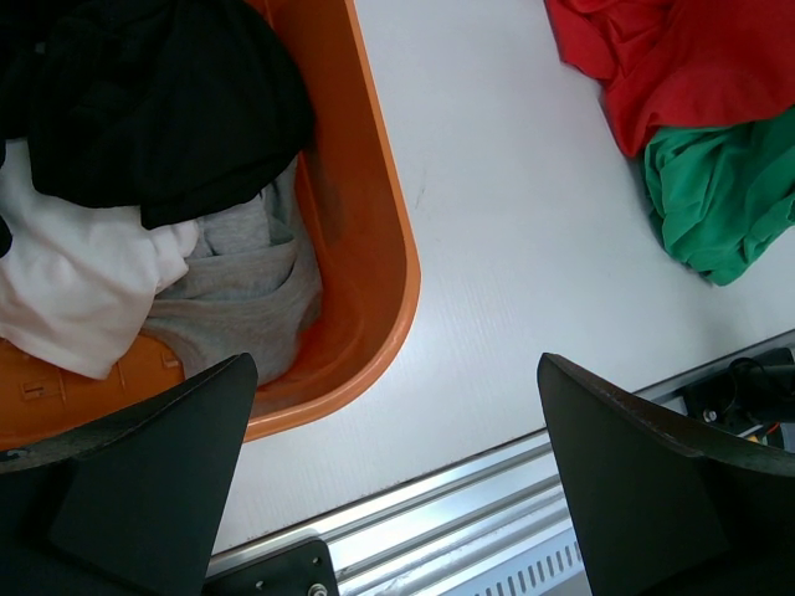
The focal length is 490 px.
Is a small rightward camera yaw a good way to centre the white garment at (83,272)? No.
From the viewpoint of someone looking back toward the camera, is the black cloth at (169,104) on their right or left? Right.
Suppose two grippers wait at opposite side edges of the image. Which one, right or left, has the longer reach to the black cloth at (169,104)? Right.
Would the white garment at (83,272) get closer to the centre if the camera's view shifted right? No.
